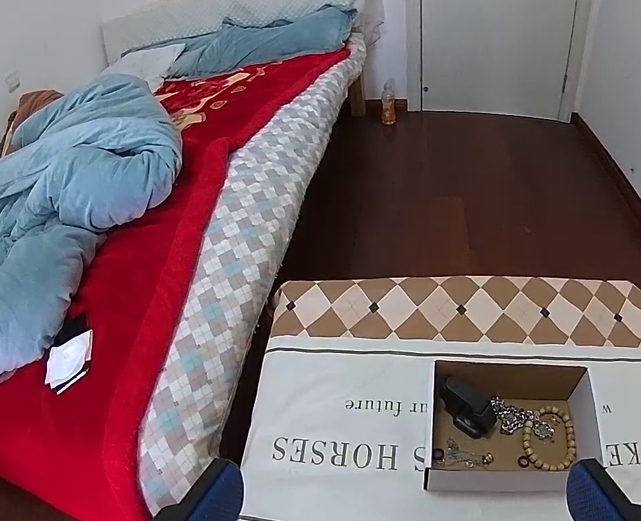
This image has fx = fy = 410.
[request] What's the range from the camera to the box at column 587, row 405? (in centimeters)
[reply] 33.9 cm
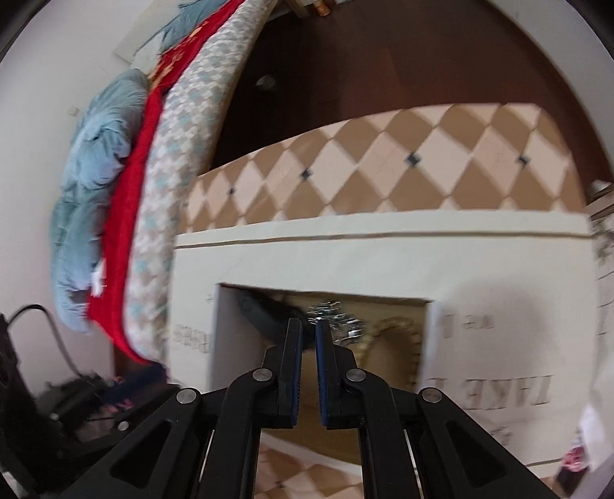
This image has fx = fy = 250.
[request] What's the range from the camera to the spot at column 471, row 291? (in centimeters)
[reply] 16.9 cm
